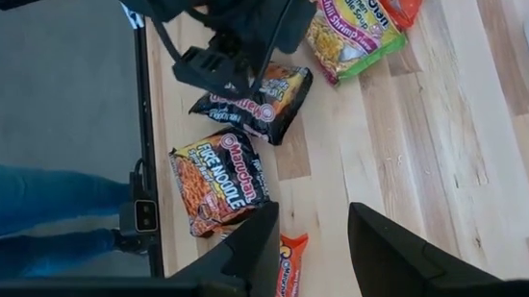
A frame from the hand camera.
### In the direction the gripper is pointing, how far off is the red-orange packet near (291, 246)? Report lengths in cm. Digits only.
23.4

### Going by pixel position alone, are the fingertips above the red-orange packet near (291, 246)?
yes

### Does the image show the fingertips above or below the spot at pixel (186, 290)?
above

